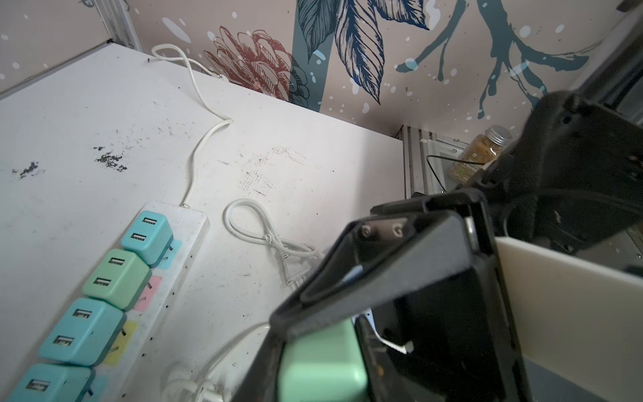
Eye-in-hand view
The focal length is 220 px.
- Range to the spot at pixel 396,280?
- ~8.1 cm.
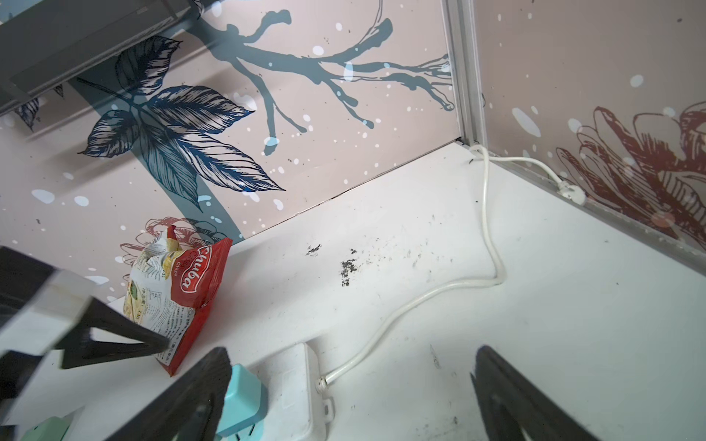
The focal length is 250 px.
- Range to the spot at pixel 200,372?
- ~7.7 cm.
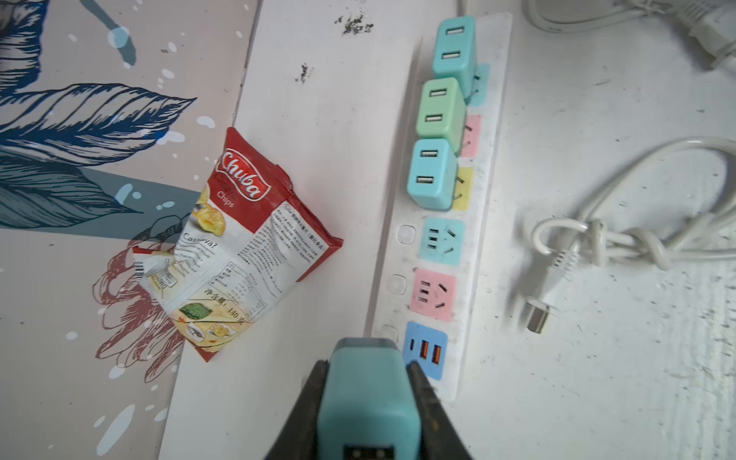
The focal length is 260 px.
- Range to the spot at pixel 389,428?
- ~6.1 cm.
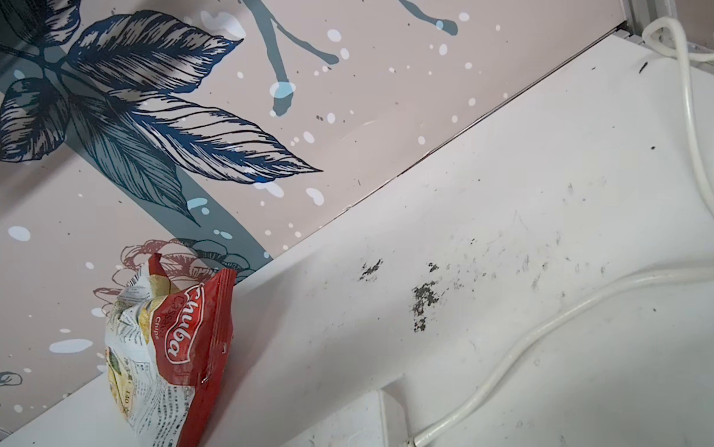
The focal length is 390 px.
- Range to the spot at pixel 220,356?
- ~39.7 cm.
